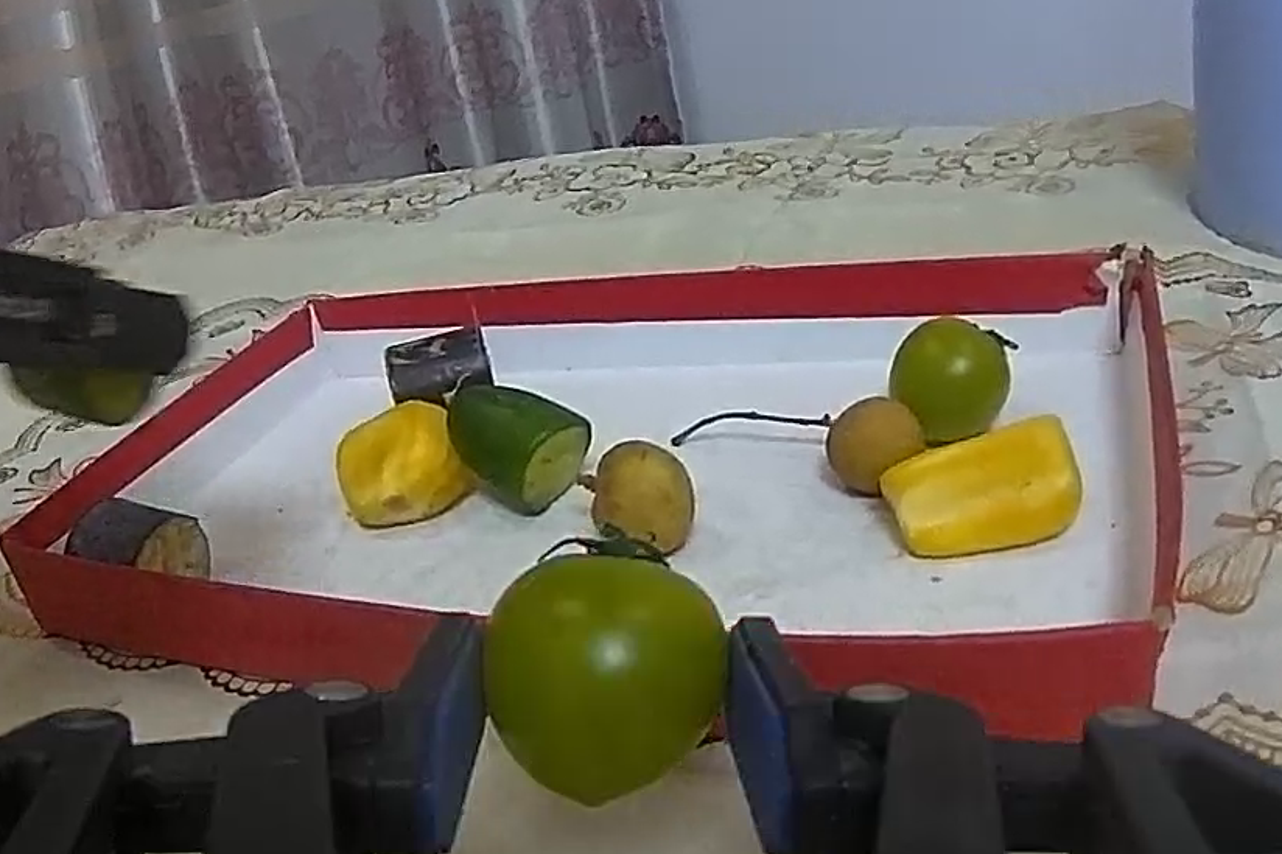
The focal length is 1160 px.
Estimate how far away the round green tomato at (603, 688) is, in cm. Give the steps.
Real size ≈ 3.1 cm
Endpoints: (603, 556), (603, 803)
Size in pixels = 803 - 556 = 247 px
Depth = focal length × real size / size in pixels = 1160 × 3.1 / 247 = 14.6 cm
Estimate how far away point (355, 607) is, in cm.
25.5
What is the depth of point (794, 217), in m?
0.55
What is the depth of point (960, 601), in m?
0.27
